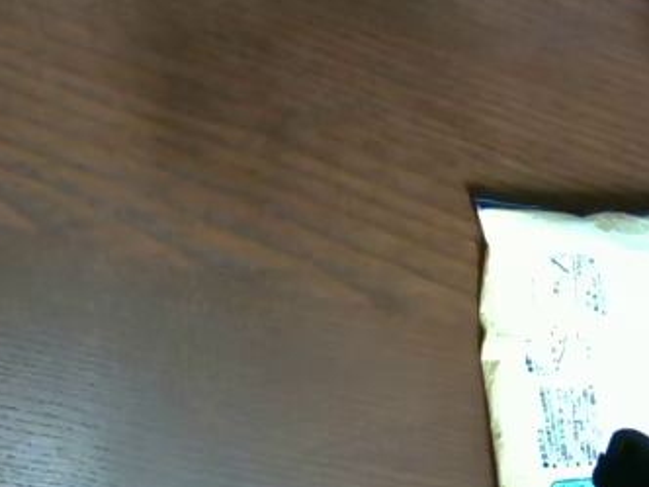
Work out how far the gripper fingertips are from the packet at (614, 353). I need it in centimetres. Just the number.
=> 25.8
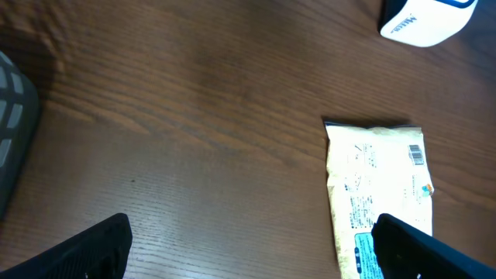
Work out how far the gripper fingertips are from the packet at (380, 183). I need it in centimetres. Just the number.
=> 25.8
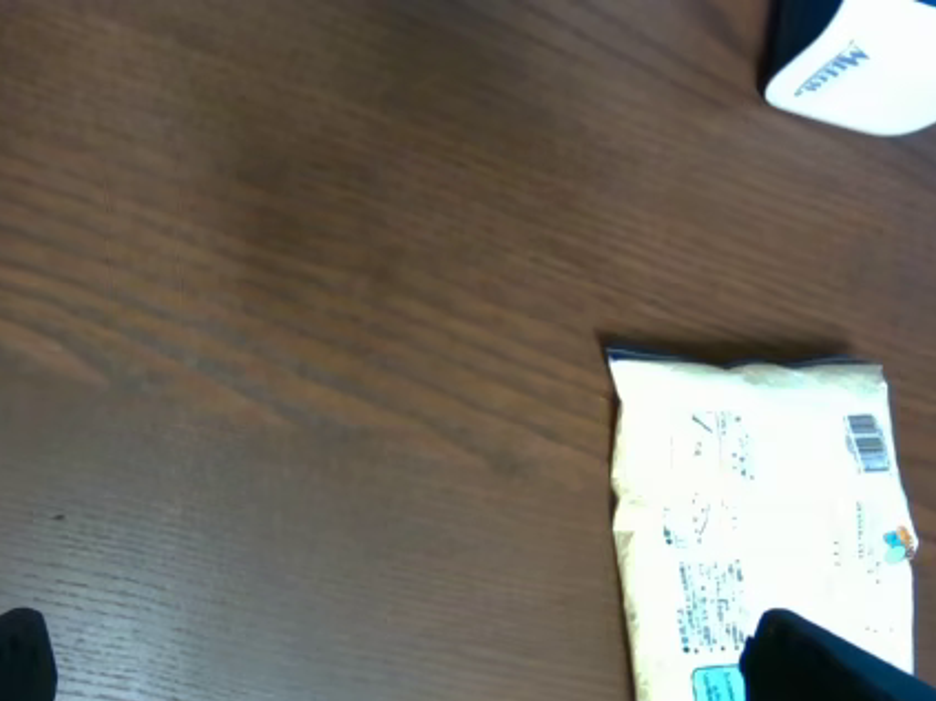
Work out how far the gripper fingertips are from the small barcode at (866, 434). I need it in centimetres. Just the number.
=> 28.4
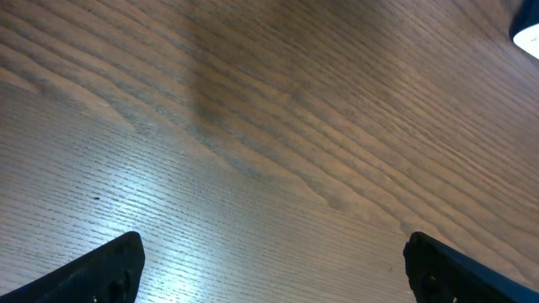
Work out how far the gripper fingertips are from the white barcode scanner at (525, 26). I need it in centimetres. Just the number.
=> 28.9
